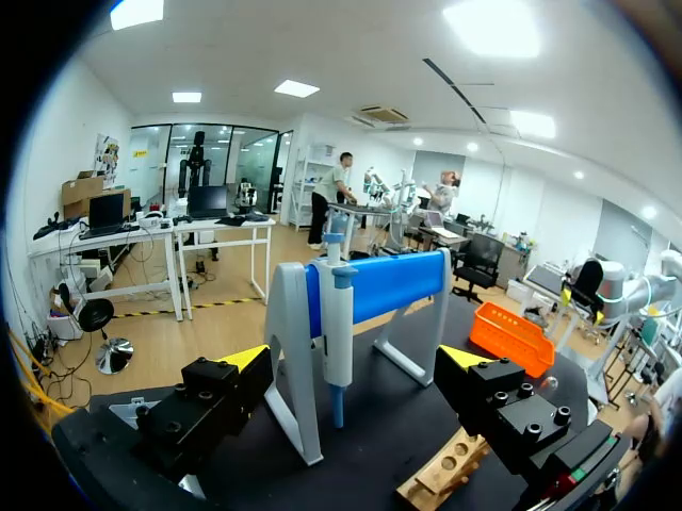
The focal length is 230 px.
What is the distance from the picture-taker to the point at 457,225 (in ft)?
14.760

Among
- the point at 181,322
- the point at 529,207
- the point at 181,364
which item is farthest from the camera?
the point at 529,207

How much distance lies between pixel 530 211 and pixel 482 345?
4884 millimetres

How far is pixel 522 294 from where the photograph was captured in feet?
9.241

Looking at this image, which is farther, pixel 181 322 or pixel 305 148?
pixel 305 148

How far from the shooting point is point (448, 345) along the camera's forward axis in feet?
1.796

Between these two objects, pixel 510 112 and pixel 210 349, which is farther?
pixel 510 112

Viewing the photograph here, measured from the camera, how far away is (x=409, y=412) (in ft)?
1.124

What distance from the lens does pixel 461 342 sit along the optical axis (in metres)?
0.567

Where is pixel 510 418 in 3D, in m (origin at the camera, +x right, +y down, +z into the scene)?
(0.049, 0.047, 0.045)

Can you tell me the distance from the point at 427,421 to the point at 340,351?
0.282 meters

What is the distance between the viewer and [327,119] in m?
4.181

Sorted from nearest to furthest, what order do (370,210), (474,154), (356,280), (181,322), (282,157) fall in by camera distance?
(356,280) → (181,322) → (370,210) → (474,154) → (282,157)

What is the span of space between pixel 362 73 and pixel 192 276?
3.163 m

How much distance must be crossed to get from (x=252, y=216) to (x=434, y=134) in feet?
12.999

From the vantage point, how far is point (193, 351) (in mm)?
1163

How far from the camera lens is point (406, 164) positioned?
19.885 feet

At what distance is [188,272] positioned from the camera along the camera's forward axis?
2090 mm

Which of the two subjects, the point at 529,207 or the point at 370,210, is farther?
the point at 529,207

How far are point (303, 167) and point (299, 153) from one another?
1.072 ft

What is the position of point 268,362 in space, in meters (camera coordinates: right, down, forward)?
(-0.040, 0.046, 0.096)

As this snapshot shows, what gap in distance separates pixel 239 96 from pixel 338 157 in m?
2.615

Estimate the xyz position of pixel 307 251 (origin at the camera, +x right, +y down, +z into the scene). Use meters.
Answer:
(-0.679, -0.227, 3.387)
